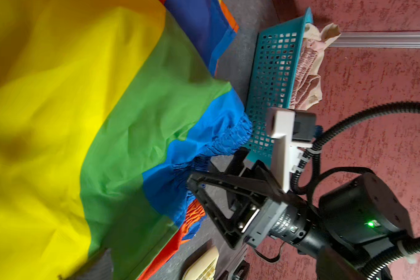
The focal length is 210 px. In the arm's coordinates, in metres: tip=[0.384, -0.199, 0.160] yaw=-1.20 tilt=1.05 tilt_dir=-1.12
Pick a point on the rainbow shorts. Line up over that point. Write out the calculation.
Rainbow shorts: pixel (50, 117)
Going straight down, the gripper lands at: (72, 186)
Gap right in the image ≈ -0.008 m
Gap up in the image ≈ 0.050 m
Image right, in the arm's axes = (cos(yaw), sin(yaw)) = (cos(-1.20), sin(-1.20)) = (0.362, -0.932)
Image up, in the arm's axes = (-sin(yaw), cos(yaw)) = (0.932, 0.362)
Move = gap right * image right + gap up * image up = -0.008 * (0.362, -0.932) + 0.050 * (0.932, 0.362) = (0.044, 0.026) m
Target = tip + move = (0.384, -0.199) + (0.044, 0.026) = (0.428, -0.173) m
Length of the move = sqrt(0.044^2 + 0.026^2) = 0.051 m
Lined up before moving (within 0.02 m)? 0.051 >= 0.02, so no
